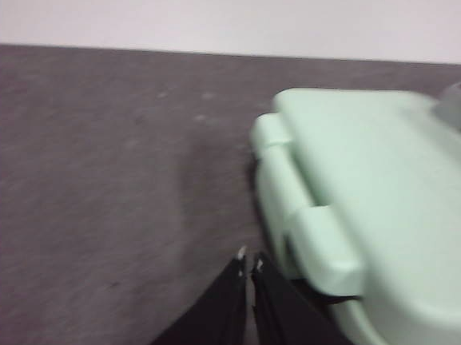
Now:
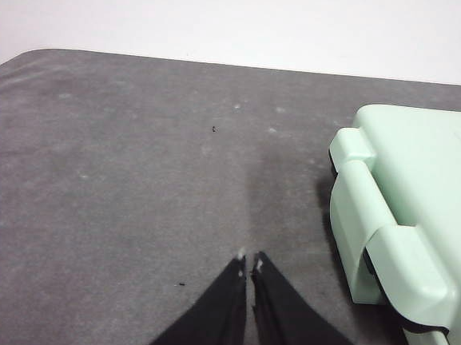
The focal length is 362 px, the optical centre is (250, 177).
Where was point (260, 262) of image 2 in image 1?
on the gripper
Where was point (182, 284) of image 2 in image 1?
[117, 284]
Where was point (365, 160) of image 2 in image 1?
[283, 145]
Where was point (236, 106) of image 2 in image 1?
[161, 95]
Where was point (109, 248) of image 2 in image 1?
[34, 258]
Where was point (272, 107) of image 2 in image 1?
[198, 93]
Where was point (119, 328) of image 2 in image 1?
[53, 338]
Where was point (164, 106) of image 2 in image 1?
[83, 99]
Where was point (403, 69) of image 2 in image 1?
[322, 48]
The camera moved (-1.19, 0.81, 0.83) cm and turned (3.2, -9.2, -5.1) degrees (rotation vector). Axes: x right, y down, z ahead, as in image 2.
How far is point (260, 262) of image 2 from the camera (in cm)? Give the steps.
Same point in image 1: it moves with the camera, so can't triangulate
Depth ≈ 10.8 cm
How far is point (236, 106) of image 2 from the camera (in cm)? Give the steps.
Same point in image 1: (161, 95)
Lens distortion: small
With the camera's turn undone = (161, 95) rotated by (-3.2, 9.2, 5.1) degrees = (228, 113)
Parallax in x = 228 − 236 = -8 px, too small to triangulate
Depth ≈ 52.6 cm
